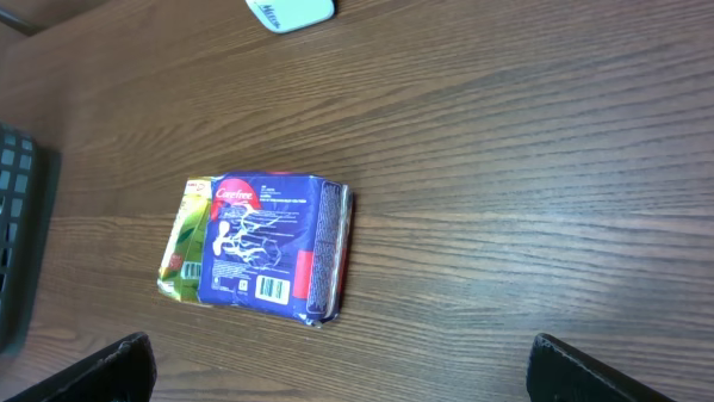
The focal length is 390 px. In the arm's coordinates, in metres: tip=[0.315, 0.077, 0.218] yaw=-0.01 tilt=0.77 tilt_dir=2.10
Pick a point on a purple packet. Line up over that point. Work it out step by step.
Purple packet: at (279, 212)
Going straight down, the gripper lands at: (473, 313)
Offset right in the image ≈ -0.144 m
Offset up in the image ≈ 0.082 m
Image right, in the arm's axes = (cos(yaw), sin(yaw)) = (cos(-0.01), sin(-0.01)) = (1.000, -0.010)
Image up, in the arm's axes = (-sin(yaw), cos(yaw)) = (0.010, 1.000)
Move = offset right × image right + offset up × image up = -0.144 × (1.000, -0.010) + 0.082 × (0.010, 1.000) = (-0.143, 0.083) m
Goal = tip + move = (0.315, 0.077) + (-0.143, 0.083) = (0.172, 0.160) m
Length of the move = √((-0.143)² + 0.083²) = 0.165 m
Lined up to begin with (within 0.02 m)? 0.165 ≥ 0.02, so no
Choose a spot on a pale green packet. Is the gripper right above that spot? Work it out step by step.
Pale green packet: at (177, 280)
Going straight down, the gripper lands at: (473, 313)
Offset right in the image ≈ -0.264 m
Offset up in the image ≈ 0.026 m
Image right, in the arm's axes = (cos(yaw), sin(yaw)) = (cos(-0.01), sin(-0.01)) = (1.000, -0.010)
Image up, in the arm's axes = (-sin(yaw), cos(yaw)) = (0.010, 1.000)
Move = offset right × image right + offset up × image up = -0.264 × (1.000, -0.010) + 0.026 × (0.010, 1.000) = (-0.264, 0.029) m
Goal = tip + move = (0.315, 0.077) + (-0.264, 0.029) = (0.051, 0.106) m
Length of the move = √((-0.264)² + 0.029²) = 0.266 m
Lined up (within 0.02 m)? 0.266 ≥ 0.02, so no
